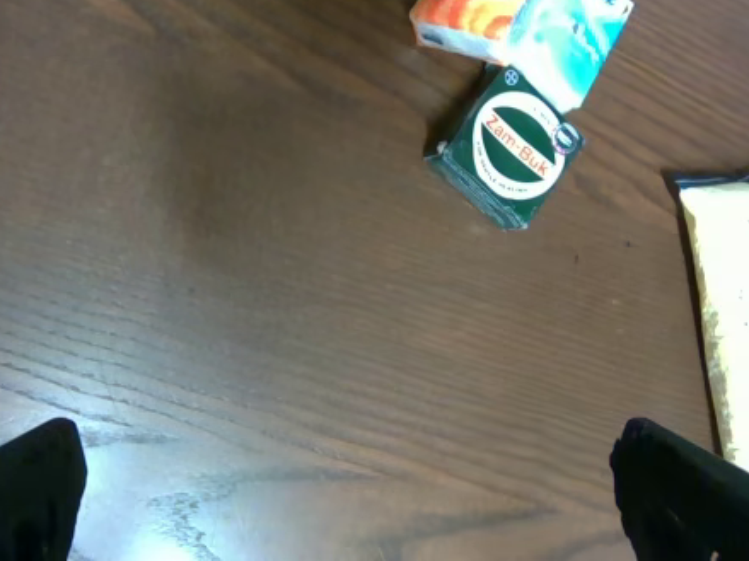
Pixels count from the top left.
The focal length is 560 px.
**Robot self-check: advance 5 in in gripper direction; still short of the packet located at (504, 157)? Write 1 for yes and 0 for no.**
1

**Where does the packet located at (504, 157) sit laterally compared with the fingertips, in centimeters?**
Right by 8.3 cm.

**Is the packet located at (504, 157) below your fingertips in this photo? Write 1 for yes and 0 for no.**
0.

